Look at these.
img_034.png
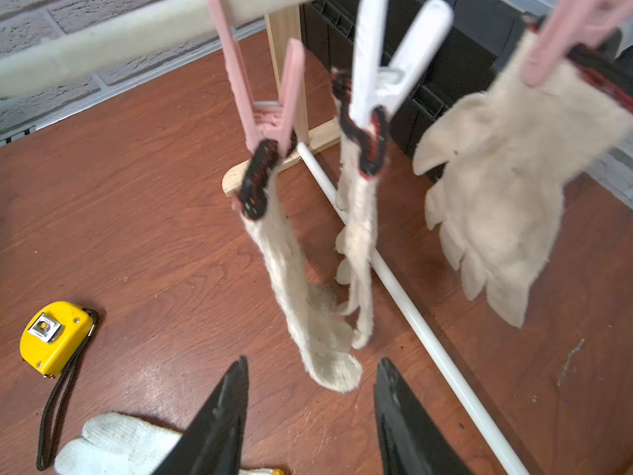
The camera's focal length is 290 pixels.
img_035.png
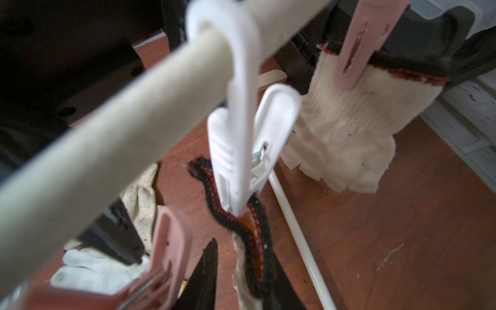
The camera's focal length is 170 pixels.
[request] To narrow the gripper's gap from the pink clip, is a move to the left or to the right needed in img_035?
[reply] right
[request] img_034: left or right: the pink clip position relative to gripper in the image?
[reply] right
